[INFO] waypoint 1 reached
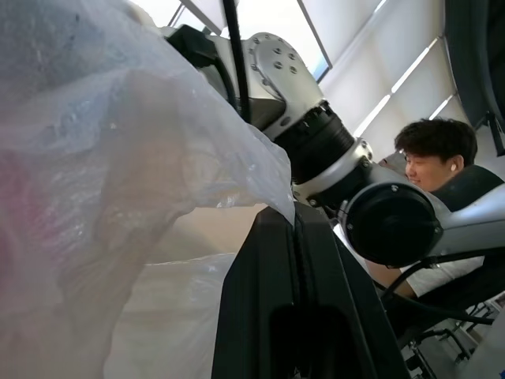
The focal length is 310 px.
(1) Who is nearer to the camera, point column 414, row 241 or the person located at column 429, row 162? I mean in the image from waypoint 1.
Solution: point column 414, row 241
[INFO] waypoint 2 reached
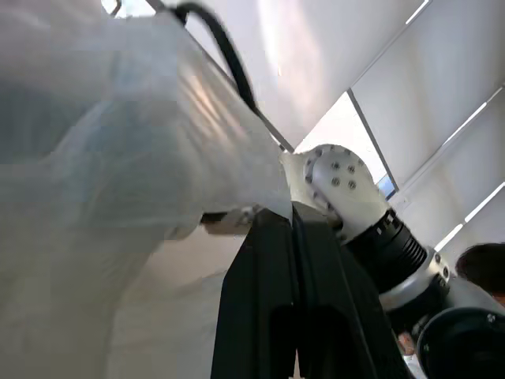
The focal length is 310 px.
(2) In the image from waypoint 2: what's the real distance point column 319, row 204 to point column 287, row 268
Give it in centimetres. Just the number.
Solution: 13.5
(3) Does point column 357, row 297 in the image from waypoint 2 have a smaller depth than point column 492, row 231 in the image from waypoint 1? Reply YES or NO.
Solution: YES
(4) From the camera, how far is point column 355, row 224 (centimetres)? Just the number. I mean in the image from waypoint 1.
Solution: 21.5
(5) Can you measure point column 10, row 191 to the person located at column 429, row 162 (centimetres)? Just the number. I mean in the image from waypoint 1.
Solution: 100.1
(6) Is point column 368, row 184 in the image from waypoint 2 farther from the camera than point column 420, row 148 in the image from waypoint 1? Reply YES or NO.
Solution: NO
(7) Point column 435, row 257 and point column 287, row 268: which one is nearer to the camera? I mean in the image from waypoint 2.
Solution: point column 287, row 268
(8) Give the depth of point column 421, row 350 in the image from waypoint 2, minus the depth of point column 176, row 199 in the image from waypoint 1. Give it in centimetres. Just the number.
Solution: 7.6
